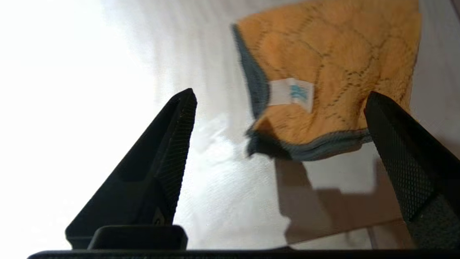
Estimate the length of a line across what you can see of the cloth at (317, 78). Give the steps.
Actual size ~ 12.7 cm
Opposite edges: (248, 87), (413, 66)
Apparent size = sqrt((413 - 248)**2 + (87 - 66)**2) = 166 px
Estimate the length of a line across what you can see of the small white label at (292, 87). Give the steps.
Actual size ~ 1.8 cm
Opposite edges: (289, 103), (294, 78)
Apparent size = sqrt((294 - 289)**2 + (103 - 78)**2) = 25 px
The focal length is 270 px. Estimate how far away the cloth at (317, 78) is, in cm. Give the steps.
Distance = focal length * actual size / apparent size = 270 * 12.7 / 166 = 20.7 cm
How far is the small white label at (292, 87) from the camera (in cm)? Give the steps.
Distance = focal length * actual size / apparent size = 270 * 1.8 / 25 = 19.4 cm
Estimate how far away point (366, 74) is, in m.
0.189
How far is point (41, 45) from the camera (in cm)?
27.8
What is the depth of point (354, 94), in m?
0.187
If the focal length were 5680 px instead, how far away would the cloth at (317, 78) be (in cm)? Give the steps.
Distance = focal length * actual size / apparent size = 5680 * 12.7 / 166 = 434.6 cm
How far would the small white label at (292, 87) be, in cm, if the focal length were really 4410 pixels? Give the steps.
Distance = focal length * actual size / apparent size = 4410 * 1.8 / 25 = 317.5 cm
